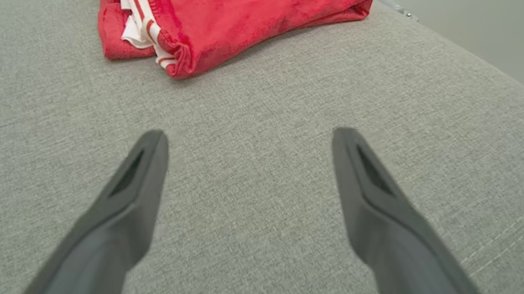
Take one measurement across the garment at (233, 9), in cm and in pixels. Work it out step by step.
True span ≈ 23.2 cm
Endpoints: (98, 14), (370, 4)
Apparent span = sqrt((370 - 98)^2 + (14 - 4)^2) = 272 px
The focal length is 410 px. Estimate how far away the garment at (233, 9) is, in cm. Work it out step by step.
Distance from the camera = focal length * true span / apparent span = 410 * 23.2 / 272 = 35.0 cm
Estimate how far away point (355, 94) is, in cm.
27.7
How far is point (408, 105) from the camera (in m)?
0.271
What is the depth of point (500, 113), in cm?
27.2
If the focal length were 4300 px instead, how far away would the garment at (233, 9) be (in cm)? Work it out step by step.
Distance from the camera = focal length * true span / apparent span = 4300 * 23.2 / 272 = 366.8 cm
